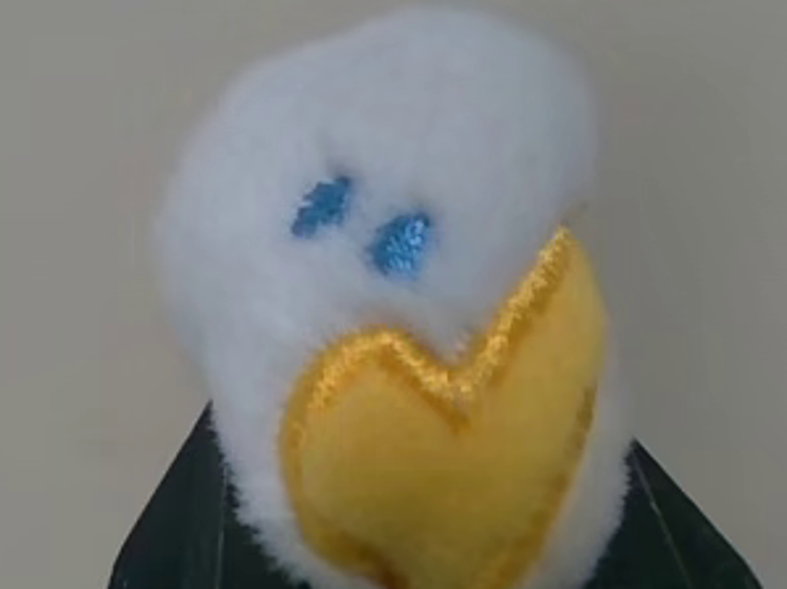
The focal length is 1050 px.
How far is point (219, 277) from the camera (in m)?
0.069
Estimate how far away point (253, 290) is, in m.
0.067
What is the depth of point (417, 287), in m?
0.064
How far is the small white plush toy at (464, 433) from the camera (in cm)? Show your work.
True size ≈ 2.6 cm
Edge pixels: (224, 459), (619, 417)
Size in the image = sqrt((619 - 224)^2 + (459 - 417)^2) = 397 px
Distance = focal length * true size / size in the image = 1050 * 2.6 / 397 = 6.9 cm
